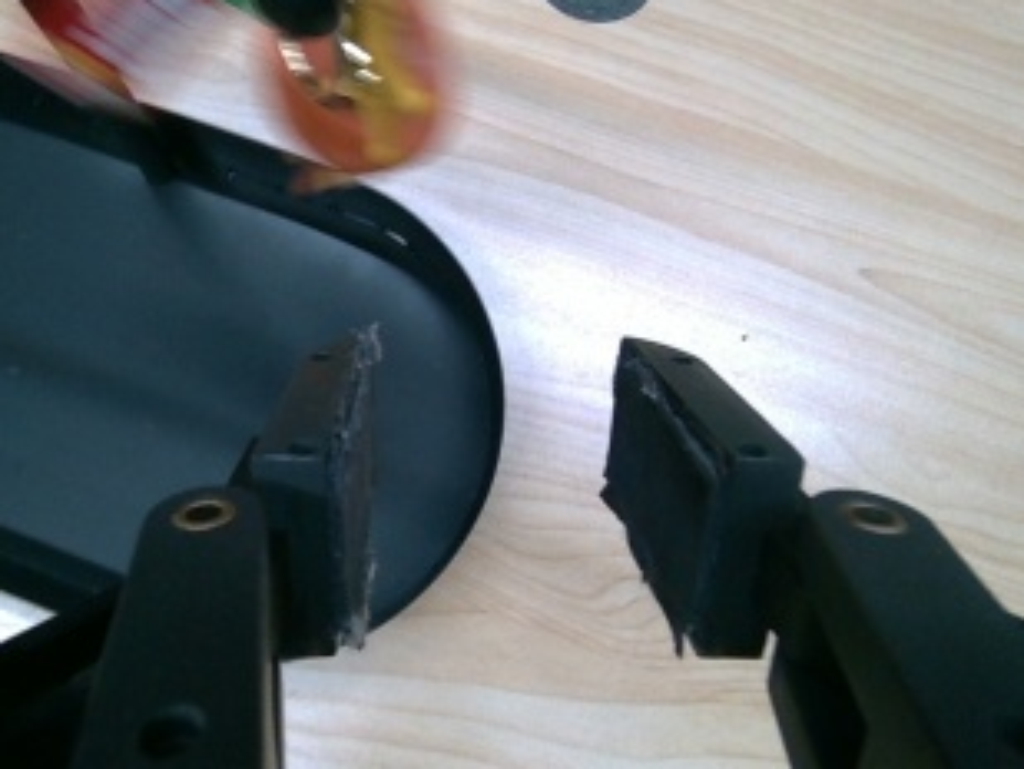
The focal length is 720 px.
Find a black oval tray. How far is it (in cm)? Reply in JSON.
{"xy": [44, 283], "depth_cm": 25.2}
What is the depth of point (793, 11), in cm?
28.3
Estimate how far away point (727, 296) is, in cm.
25.8
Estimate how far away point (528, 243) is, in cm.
26.1
